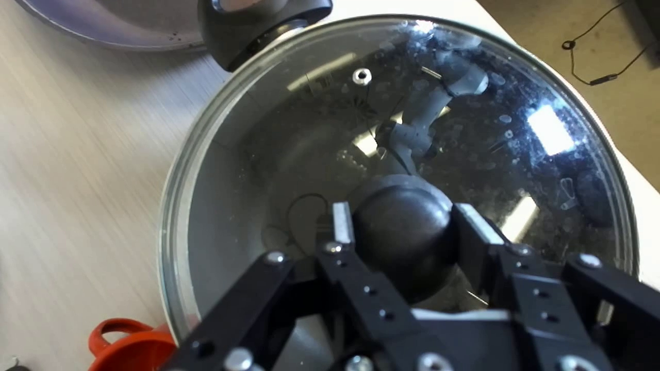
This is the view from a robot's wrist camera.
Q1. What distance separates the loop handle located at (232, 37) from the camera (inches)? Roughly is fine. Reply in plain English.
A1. The loop handle located at (232, 37) lies at roughly 9 in from the camera.

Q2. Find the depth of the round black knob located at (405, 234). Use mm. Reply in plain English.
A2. The estimated depth of the round black knob located at (405, 234) from the camera is 150 mm.

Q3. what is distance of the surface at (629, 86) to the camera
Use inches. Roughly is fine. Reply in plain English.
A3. In this image, the depth of the surface at (629, 86) is roughly 42 in.

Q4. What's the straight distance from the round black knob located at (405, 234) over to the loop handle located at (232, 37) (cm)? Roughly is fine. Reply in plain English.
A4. Between the round black knob located at (405, 234) and the loop handle located at (232, 37), the distance is 16 cm.

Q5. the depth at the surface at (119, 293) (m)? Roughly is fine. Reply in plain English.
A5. The distance from the camera to the surface at (119, 293) is 0.31 m.

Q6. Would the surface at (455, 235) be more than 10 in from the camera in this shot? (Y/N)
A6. N

